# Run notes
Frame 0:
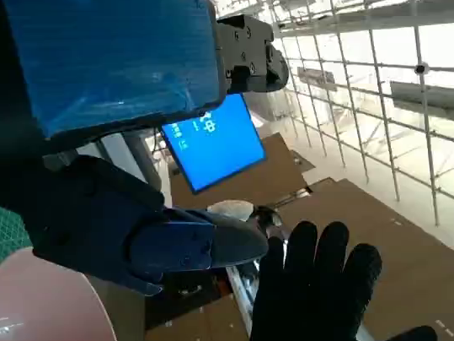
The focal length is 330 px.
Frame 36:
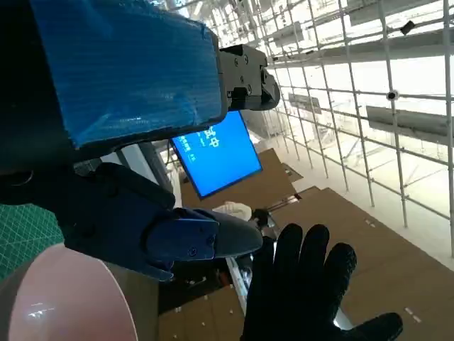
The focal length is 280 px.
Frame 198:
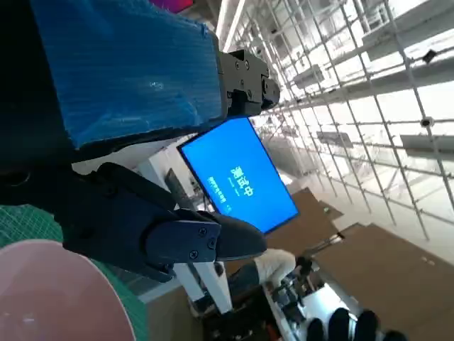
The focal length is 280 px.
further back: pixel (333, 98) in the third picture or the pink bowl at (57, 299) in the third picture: Pixel (333, 98) in the third picture
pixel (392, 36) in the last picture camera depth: 2.6 metres
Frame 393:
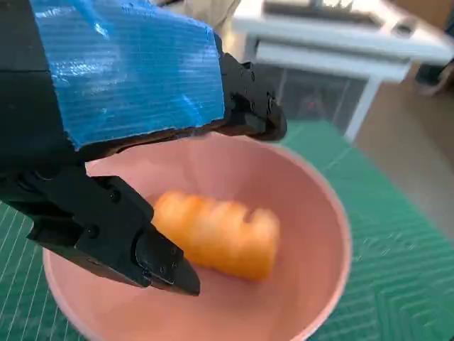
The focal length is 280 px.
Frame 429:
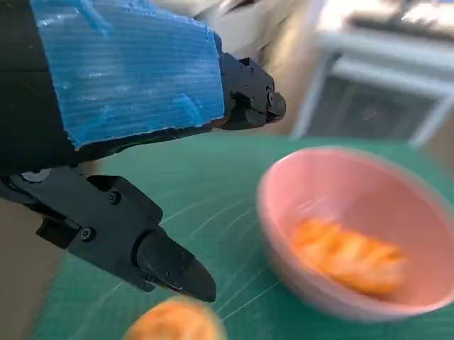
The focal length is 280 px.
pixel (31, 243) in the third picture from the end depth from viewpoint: 0.2 metres
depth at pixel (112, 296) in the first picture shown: 2.4 metres
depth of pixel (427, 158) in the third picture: 2.9 metres
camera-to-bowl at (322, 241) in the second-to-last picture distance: 0.2 metres
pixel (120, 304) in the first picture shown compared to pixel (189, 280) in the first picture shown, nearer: Pixel (120, 304) in the first picture shown
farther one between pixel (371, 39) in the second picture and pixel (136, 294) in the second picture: Pixel (371, 39) in the second picture
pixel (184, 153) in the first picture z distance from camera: 1.3 metres
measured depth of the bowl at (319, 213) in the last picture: 0.3 metres
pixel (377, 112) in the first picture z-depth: 3.6 metres
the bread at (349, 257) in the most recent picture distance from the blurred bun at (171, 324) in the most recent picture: 0.2 metres
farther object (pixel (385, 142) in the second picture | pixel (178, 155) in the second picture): Pixel (385, 142) in the second picture
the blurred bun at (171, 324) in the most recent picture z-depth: 0.2 metres
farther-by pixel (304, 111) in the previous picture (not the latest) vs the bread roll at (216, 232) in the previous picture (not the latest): 1.1 metres
